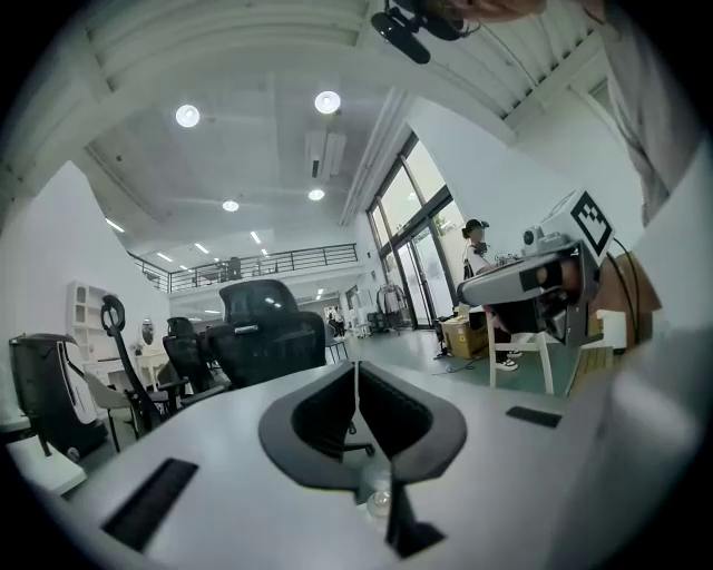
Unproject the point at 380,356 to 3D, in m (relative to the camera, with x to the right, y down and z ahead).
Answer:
(0.456, 1.385, 2.940)

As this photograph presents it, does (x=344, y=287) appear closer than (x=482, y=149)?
No

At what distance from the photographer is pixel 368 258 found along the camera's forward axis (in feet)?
18.564

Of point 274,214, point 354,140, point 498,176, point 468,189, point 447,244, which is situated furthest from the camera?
point 274,214

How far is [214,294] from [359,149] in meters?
6.343

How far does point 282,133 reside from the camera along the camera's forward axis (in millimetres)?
3108

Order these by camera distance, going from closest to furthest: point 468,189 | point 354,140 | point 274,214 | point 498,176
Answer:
point 498,176, point 468,189, point 354,140, point 274,214

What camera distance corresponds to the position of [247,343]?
0.545m

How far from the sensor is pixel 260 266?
519.6cm

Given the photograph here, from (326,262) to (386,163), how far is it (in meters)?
3.604

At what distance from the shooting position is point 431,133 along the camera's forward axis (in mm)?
2247

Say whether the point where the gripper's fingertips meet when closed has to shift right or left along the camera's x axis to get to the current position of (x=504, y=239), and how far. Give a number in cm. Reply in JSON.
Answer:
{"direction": "right", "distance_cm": 191.8}

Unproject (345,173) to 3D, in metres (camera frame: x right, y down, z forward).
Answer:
(-0.316, -3.492, 4.791)

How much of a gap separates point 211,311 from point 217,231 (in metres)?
2.834

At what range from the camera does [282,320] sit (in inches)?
21.88

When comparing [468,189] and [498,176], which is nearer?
[498,176]

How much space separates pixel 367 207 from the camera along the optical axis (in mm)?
5583

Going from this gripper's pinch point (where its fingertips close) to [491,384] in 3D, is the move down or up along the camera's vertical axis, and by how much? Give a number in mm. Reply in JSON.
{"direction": "down", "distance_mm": 780}

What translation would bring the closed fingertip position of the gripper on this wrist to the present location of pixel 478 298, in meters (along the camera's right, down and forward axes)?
(0.107, -0.038, 0.026)

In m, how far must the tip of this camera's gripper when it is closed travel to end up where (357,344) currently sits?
4.485

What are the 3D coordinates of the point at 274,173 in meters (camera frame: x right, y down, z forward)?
(-2.423, -3.271, 4.204)

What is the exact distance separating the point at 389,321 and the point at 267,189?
5614mm

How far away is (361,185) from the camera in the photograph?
4714mm

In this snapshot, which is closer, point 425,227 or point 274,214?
point 425,227

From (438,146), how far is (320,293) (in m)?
5.280

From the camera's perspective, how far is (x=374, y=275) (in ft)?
18.038

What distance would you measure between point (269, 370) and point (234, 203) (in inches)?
223.96
